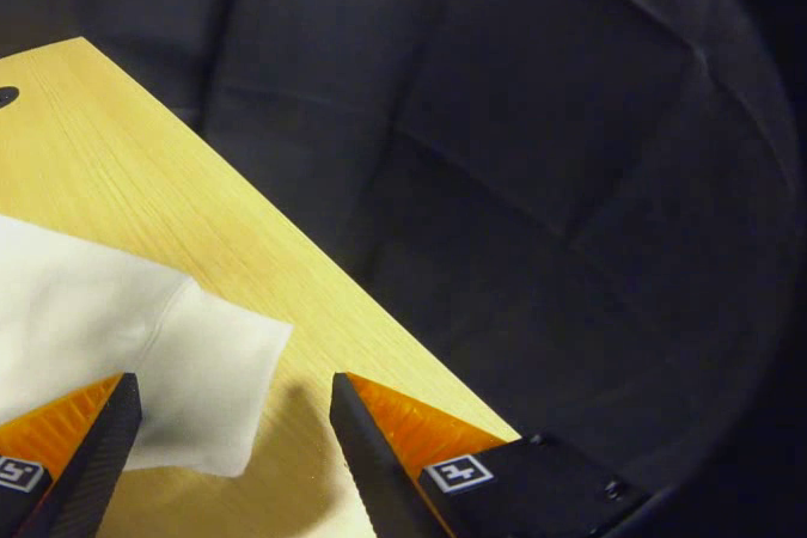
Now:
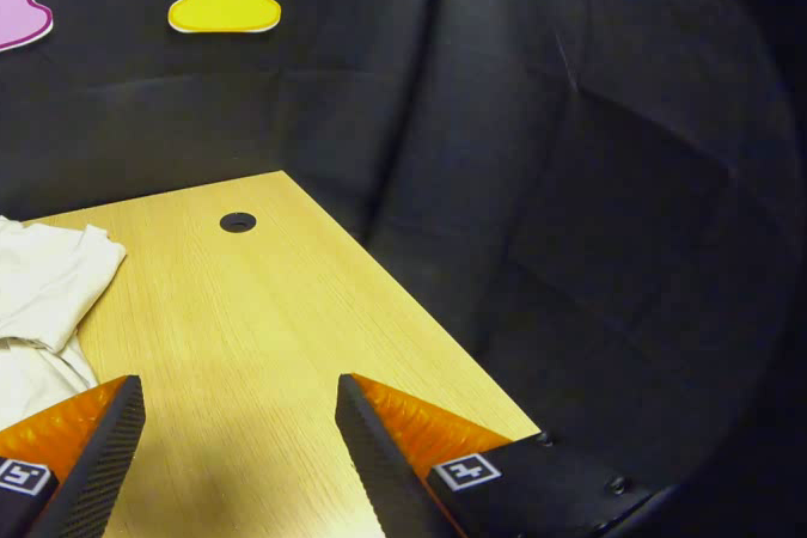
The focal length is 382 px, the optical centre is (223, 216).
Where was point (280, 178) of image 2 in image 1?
[76, 47]
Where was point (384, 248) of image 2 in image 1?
[224, 126]
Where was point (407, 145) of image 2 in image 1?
out of view
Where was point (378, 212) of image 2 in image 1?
[212, 75]
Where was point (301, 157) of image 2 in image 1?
[103, 15]
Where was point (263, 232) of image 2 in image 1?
[25, 108]
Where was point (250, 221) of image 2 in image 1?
[10, 96]
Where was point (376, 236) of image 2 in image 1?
[211, 109]
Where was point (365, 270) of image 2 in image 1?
[162, 143]
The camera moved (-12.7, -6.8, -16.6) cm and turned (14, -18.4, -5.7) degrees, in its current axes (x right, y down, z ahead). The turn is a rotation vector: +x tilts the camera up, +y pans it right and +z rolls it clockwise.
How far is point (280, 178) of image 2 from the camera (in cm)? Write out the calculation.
Same point in image 1: (76, 47)
Lens distortion: too large to triangulate
Estimated depth ≈ 68.4 cm
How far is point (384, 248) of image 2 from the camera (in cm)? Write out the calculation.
Same point in image 1: (224, 126)
Lens distortion: too large to triangulate
Estimated depth ≈ 70.0 cm
